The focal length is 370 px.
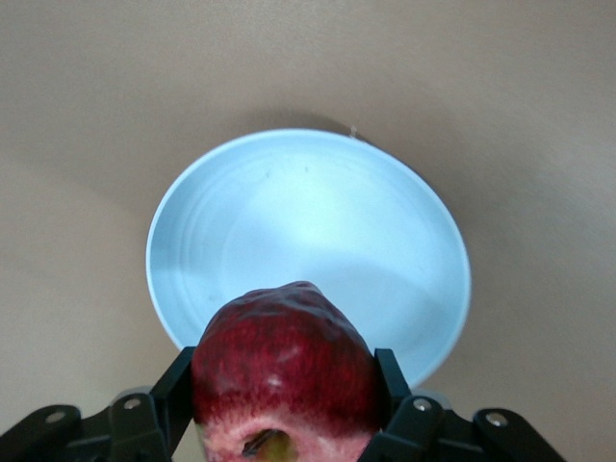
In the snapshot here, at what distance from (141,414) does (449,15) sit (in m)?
0.21

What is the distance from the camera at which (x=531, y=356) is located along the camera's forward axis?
261mm

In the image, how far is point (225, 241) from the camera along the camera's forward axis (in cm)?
24.5

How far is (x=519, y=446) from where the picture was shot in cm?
9.2

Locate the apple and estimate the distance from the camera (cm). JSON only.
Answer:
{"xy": [288, 372], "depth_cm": 11.8}

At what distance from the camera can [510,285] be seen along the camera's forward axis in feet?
0.79

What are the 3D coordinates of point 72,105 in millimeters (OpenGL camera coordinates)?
(-146, 79, -226)

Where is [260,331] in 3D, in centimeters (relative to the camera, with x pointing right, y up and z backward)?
(-1.7, -3.3, -12.8)

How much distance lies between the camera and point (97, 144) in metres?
0.23

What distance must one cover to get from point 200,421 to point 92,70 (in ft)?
0.67

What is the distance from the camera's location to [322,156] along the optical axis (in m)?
0.21

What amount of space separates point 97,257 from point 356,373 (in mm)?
225

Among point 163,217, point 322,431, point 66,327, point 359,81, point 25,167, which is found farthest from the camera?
point 66,327

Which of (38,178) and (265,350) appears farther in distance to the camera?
(38,178)

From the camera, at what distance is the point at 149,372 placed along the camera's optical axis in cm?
31.0

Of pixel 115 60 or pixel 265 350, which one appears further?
pixel 115 60

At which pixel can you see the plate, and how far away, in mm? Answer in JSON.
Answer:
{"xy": [308, 221], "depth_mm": 233}

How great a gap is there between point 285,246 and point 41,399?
289 millimetres

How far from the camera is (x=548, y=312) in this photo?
0.24 m
